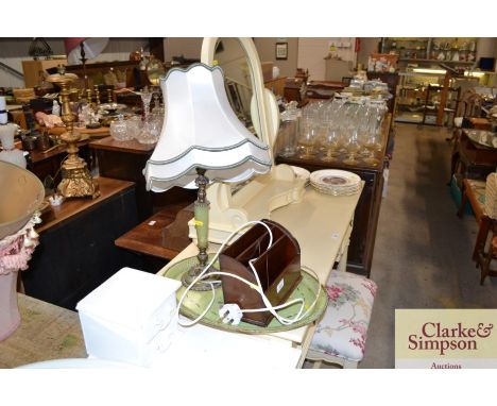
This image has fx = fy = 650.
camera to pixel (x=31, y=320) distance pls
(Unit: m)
around 1.67 metres
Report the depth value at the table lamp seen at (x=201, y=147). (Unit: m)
around 1.50 metres
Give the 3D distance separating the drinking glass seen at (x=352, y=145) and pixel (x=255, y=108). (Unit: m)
around 1.19 metres
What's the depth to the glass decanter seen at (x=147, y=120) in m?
around 3.30 metres
